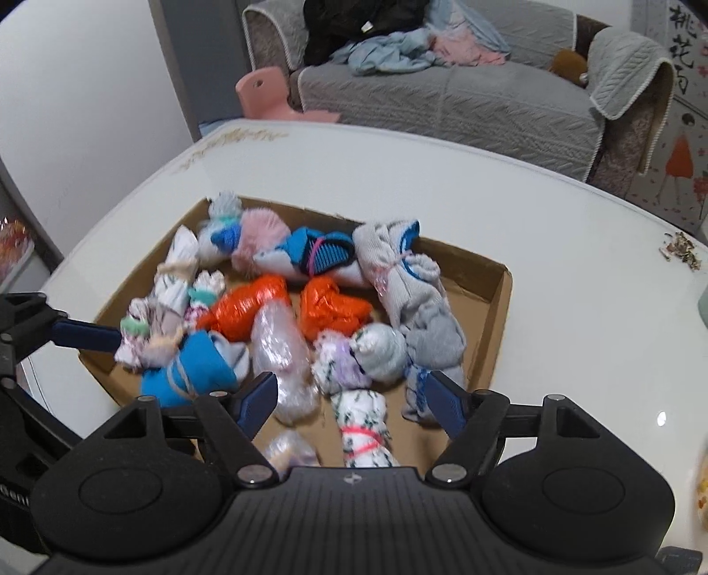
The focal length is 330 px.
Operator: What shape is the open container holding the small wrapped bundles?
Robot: Rectangular
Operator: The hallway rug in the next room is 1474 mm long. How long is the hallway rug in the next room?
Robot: 1474 mm
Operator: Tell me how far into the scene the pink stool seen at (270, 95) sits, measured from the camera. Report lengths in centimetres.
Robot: 83.5 centimeters
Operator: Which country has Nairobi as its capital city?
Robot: Kenya
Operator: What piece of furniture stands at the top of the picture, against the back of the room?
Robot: It is a sofa with a quilted grey cover.
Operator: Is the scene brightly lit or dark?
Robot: Brightly lit
